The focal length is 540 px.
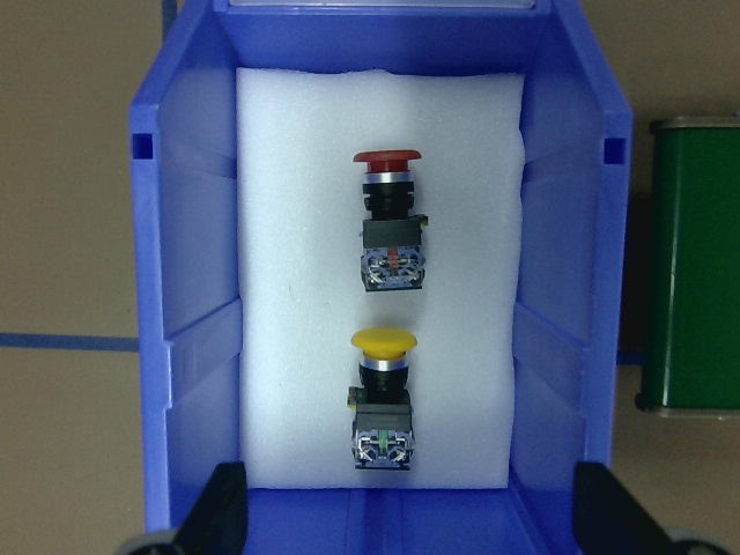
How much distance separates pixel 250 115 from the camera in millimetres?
317

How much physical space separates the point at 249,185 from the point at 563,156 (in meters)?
0.178

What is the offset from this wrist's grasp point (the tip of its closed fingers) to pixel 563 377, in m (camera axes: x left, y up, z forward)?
(-0.075, 0.013, 0.086)

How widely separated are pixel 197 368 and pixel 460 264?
0.162 m

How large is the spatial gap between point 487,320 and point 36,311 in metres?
0.301

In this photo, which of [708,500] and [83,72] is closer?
[83,72]

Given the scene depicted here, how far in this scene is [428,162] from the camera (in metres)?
0.320

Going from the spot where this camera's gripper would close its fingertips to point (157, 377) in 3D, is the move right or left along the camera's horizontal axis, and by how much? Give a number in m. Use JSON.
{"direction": "left", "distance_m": 0.104}

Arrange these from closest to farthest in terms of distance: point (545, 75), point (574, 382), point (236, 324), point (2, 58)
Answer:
point (574, 382) < point (545, 75) < point (236, 324) < point (2, 58)

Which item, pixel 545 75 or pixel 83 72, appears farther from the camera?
pixel 83 72

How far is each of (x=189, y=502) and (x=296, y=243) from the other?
0.500ft

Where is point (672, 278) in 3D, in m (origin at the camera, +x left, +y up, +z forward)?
(-0.162, 0.001, 0.290)

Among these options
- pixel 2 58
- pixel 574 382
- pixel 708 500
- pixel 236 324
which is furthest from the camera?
pixel 708 500

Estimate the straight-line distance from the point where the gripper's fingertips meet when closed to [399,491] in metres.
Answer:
0.194

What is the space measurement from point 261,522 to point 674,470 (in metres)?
0.283

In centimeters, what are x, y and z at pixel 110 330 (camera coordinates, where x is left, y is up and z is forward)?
(17.9, -3.4, 36.5)

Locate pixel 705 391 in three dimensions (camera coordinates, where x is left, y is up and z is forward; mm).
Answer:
(-184, -62, 296)

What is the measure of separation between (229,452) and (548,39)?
0.948 feet

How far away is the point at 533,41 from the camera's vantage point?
289mm

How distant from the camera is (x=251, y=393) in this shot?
33.6cm

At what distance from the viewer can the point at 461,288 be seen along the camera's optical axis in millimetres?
328

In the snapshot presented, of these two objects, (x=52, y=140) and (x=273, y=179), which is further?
(x=52, y=140)

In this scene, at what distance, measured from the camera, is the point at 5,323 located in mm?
365

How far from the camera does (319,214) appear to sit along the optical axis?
0.324 m

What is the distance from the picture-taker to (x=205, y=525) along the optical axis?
4.44 inches

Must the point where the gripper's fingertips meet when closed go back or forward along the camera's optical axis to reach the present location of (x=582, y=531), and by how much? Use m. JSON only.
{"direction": "back", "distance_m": 0.021}

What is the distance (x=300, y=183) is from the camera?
1.057 ft
